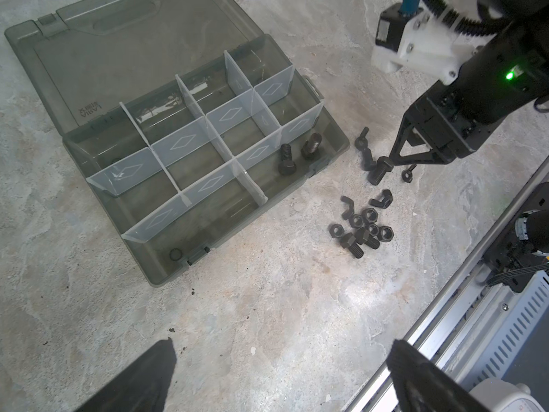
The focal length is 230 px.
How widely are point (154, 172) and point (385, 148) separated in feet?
1.155

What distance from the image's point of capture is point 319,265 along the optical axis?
0.318 m

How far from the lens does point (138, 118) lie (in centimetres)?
31.4

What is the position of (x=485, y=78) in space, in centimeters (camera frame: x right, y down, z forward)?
(16.9, -9.5, 18.1)

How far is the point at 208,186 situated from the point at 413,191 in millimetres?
317

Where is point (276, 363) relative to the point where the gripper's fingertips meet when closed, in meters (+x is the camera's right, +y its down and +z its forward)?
(-0.001, 0.131, 0.189)

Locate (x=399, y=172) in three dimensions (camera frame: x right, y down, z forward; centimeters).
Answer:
(20.5, -5.0, 36.9)

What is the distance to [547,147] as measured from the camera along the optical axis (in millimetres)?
420

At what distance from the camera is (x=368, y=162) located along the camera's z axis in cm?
35.9

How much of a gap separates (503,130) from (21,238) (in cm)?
76.3

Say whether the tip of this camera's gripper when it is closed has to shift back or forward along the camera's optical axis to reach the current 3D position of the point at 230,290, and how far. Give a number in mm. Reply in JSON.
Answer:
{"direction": "forward", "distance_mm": 204}

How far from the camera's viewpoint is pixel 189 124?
0.284 meters

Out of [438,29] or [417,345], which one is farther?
[417,345]

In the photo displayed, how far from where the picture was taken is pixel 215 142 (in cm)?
31.6

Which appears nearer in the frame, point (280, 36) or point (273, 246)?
point (273, 246)

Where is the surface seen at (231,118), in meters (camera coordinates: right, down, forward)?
(-0.060, -0.113, 0.330)

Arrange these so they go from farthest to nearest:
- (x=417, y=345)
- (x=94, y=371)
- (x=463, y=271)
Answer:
(x=463, y=271)
(x=417, y=345)
(x=94, y=371)

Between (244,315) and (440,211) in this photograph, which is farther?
(440,211)

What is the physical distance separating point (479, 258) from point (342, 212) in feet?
0.766

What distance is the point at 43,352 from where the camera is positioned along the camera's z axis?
0.260 meters

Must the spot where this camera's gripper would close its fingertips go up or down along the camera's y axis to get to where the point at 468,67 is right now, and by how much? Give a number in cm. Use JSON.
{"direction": "up", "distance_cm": 16.3}

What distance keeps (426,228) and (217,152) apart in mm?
339

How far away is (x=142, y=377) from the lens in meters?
0.072

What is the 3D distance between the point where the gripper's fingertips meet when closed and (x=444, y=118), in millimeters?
226

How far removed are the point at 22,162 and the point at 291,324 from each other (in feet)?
1.300

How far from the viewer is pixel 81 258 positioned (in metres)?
0.288

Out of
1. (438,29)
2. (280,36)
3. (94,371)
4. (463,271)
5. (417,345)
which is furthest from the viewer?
(280,36)
